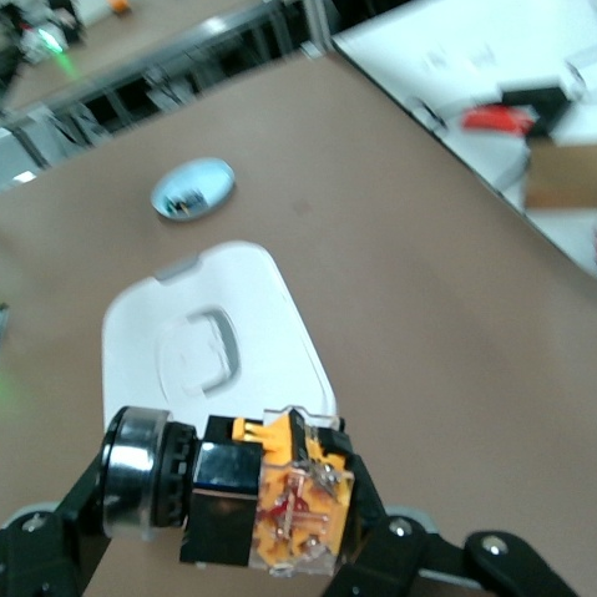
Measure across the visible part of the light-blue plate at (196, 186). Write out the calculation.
True size ≈ 18.7 cm
Opposite edges: (156, 208), (232, 170)
Apparent size = √((232 - 156)² + (208 - 170)²) = 85 px
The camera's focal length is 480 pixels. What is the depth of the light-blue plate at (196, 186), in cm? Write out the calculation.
Depth = focal length · true size / apparent size = 480 · 18.7 / 85 = 105.6 cm
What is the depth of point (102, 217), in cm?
113.0
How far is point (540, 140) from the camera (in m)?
0.802
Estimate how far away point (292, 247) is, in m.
0.850
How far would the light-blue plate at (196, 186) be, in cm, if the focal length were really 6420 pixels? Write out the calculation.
Depth = focal length · true size / apparent size = 6420 · 18.7 / 85 = 1412.4 cm
